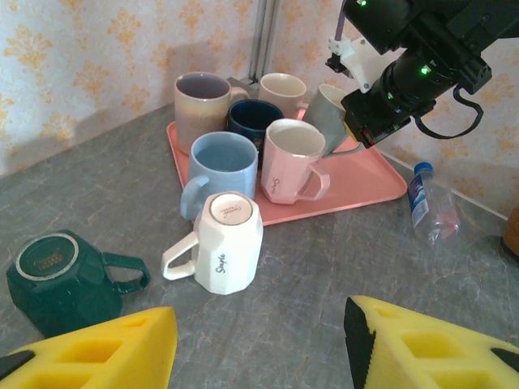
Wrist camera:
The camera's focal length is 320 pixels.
> From the gripper's fingertips, what is the position of the handle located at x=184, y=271, in inches? Axes: x right, y down, z forward.
(-3.4, 2.2, 11.4)
